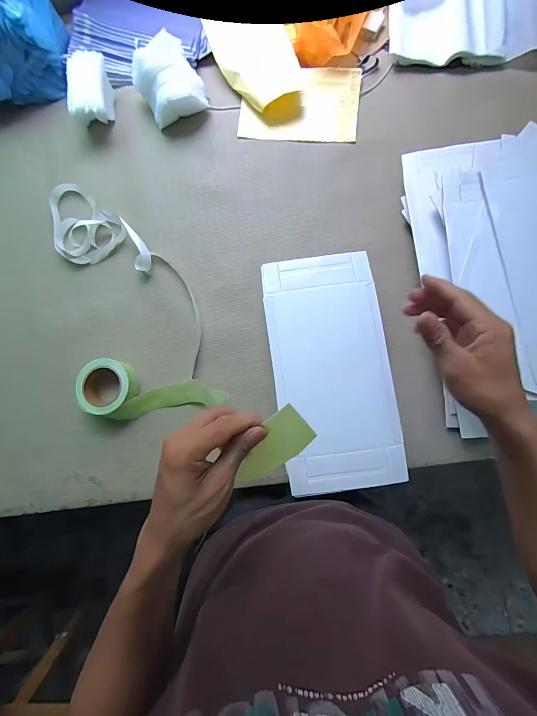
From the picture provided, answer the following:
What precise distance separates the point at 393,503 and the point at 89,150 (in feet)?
4.780

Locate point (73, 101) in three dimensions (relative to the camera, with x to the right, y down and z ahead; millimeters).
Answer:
(-418, -549, 692)

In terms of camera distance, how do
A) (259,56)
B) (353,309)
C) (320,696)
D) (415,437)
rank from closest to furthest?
(320,696) → (353,309) → (415,437) → (259,56)

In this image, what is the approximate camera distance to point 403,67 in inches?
29.22

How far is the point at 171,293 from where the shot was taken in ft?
2.318

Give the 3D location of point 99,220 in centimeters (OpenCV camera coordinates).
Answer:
(-37.6, -30.6, 71.9)

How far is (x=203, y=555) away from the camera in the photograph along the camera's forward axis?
46.3cm

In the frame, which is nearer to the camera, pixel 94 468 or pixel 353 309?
pixel 353 309

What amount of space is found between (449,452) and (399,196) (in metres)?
0.537

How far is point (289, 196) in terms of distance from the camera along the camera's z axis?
73.3 centimetres

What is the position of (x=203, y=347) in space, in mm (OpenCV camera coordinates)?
(-139, -23, 690)

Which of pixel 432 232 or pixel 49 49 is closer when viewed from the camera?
pixel 432 232

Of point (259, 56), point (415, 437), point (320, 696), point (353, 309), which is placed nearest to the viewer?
point (320, 696)

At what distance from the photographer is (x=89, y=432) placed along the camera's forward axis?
26.53 inches

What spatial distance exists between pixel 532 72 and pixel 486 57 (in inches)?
4.71

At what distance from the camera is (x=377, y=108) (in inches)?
29.11

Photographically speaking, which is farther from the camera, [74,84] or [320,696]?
[74,84]

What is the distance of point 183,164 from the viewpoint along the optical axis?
74.6cm

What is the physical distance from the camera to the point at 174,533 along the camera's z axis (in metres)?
0.254

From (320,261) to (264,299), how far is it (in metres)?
0.129

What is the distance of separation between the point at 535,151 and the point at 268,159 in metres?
0.524

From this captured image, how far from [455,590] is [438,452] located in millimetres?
915

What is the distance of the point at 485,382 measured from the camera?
28.4 cm
